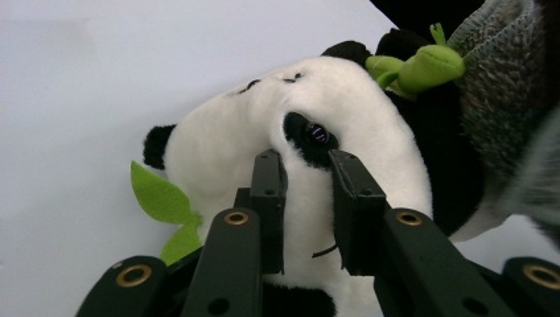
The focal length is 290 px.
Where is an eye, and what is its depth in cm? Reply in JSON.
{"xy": [316, 134], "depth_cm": 10.9}
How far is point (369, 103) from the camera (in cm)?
12.4
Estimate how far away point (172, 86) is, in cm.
22.6
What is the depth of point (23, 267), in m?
0.134
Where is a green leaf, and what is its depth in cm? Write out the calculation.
Position in the image: (159, 198)
Endpoints: (148, 214), (187, 197)
Size in the image = √((187 − 148)² + (214 − 197)²) = 43 px
Real size ≈ 2.3 cm
Depth = focal length × real size ÷ size in the image = 290 × 2.3 ÷ 43 = 15.5 cm
